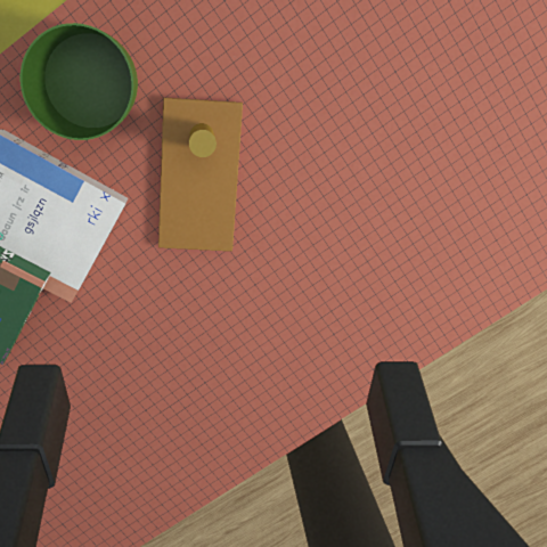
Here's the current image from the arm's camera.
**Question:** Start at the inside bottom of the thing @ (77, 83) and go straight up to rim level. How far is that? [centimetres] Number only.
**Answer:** 5.1

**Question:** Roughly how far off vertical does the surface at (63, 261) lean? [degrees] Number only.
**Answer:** 90

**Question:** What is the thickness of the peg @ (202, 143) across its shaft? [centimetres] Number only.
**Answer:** 1.6

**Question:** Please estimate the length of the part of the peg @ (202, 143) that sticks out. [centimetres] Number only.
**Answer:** 4.9

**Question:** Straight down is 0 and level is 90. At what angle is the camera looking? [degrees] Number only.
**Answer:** 19

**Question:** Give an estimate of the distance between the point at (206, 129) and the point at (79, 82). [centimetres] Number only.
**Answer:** 9.7

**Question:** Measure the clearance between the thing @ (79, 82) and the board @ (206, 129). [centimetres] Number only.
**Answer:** 1.7

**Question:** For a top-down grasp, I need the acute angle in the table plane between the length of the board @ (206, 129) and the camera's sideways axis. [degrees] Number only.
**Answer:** 85

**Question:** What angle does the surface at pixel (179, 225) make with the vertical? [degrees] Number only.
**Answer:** 90

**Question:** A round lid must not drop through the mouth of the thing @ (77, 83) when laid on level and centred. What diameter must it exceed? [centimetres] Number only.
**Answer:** 6.3

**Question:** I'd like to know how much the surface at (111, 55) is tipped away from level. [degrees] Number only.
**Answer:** 0

